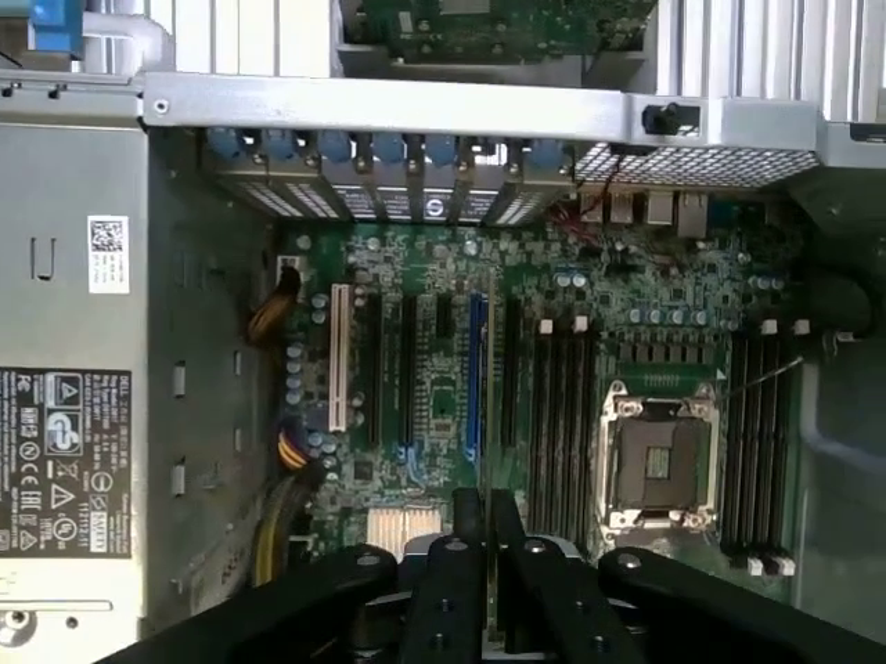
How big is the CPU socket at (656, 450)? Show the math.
Actual size: about 8.0 cm
Opposite edges: (654, 527), (658, 399)
Apparent size = sqrt((658 - 654)^2 + (527 - 399)^2) = 128 px
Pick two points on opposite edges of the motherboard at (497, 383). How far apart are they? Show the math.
Actual size: about 31.0 cm
Opposite edges: (286, 372), (789, 400)
Apparent size = sqrt((789 - 286)^2 + (400 - 372)^2) = 504 px
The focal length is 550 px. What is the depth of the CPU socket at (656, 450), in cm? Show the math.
Depth = focal length * actual size / apparent size = 550 * 8.0 / 128 = 34.4 cm
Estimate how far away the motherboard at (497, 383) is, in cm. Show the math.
Depth = focal length * actual size / apparent size = 550 * 31.0 / 504 = 33.8 cm
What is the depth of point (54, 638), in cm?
18.5
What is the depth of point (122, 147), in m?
0.18
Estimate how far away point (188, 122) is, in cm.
17.4
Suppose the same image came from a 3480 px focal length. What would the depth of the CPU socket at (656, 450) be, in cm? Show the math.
Depth = focal length * actual size / apparent size = 3480 * 8.0 / 128 = 217.5 cm
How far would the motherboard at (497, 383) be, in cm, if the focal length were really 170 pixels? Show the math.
Depth = focal length * actual size / apparent size = 170 * 31.0 / 504 = 10.5 cm
